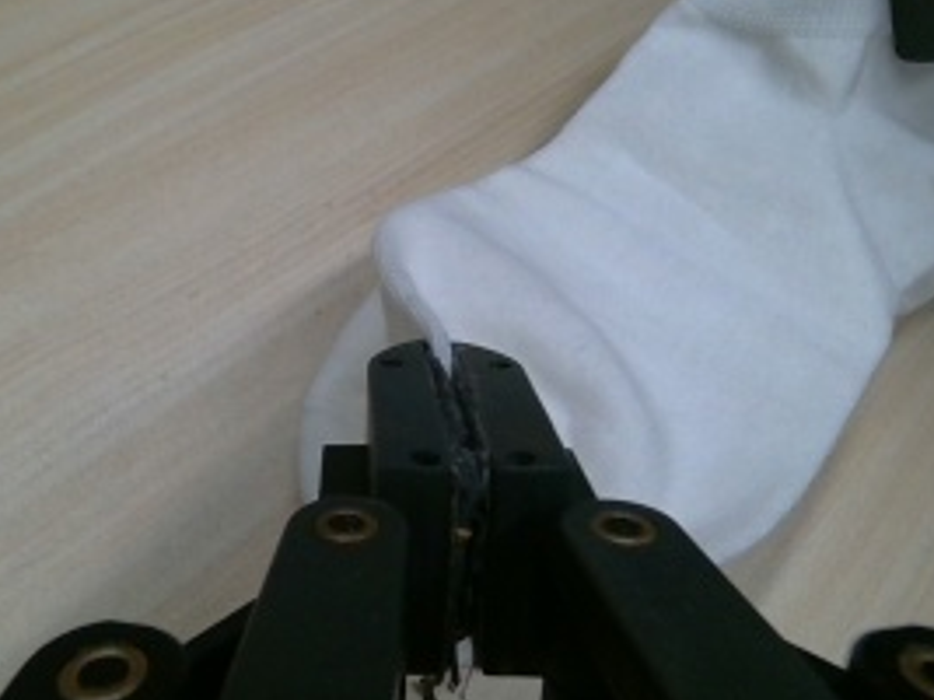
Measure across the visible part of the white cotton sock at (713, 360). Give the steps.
Real span: about 9.1 cm
Edges: (543, 148), (810, 481)
Span in the image = sqrt((810 - 543)^2 + (481 - 148)^2) = 427 px
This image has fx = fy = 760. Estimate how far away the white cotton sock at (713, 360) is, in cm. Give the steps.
Distance from the camera = focal length * real span / span in the image = 760 * 9.1 / 427 = 16.2 cm
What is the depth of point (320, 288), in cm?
16.2
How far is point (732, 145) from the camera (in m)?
0.174
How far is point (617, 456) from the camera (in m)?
0.114
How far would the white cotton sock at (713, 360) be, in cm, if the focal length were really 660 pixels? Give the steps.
Distance from the camera = focal length * real span / span in the image = 660 * 9.1 / 427 = 14.1 cm
